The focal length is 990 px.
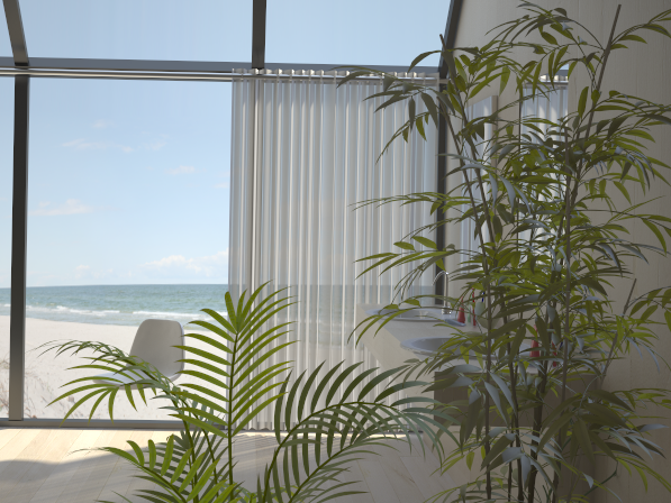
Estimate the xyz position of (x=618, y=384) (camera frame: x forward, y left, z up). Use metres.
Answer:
(3.13, -0.87, -0.41)

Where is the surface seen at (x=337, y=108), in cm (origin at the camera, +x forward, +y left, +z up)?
(573, -1, 83)

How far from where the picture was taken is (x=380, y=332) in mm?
4613

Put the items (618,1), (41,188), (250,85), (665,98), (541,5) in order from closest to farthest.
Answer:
(665,98)
(618,1)
(541,5)
(250,85)
(41,188)

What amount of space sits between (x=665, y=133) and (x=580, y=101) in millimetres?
1045

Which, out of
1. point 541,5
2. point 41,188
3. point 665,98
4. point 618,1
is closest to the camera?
point 665,98

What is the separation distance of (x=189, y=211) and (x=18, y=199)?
10.3m

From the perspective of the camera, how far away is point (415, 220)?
580cm

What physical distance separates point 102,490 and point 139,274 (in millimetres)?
11589

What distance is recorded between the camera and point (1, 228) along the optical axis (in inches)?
602

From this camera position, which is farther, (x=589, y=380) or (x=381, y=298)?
(x=381, y=298)

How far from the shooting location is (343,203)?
5.70 m

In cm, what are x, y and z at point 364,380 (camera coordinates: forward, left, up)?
(579, -16, -74)

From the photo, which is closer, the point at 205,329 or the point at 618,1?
the point at 618,1

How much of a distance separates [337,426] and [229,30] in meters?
11.2

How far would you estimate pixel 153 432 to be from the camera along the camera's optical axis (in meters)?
5.70

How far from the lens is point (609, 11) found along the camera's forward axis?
3.23 meters

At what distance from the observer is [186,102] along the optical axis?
15.9 meters

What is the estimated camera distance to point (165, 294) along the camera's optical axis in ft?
52.4

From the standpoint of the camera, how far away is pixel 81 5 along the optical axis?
1552 centimetres

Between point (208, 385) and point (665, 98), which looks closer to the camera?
point (665, 98)

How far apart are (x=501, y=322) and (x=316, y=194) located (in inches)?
62.5

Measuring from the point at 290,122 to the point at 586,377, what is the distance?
111 inches
